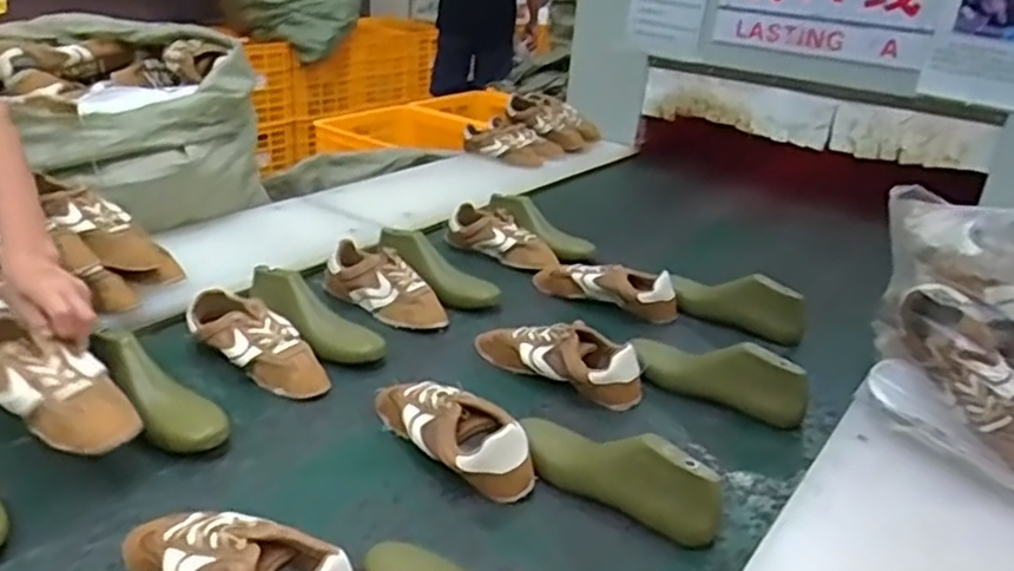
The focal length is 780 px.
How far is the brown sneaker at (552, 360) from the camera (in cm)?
108.8
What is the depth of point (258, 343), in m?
1.012
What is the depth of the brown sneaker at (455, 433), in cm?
90.6
